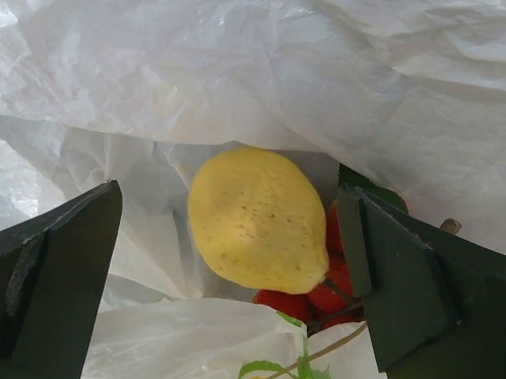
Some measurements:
Prompt: Report fingertip-to-fruit seen at x=243, y=224 range. I need it in inches. Return JSON.
Response: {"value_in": 0.6}

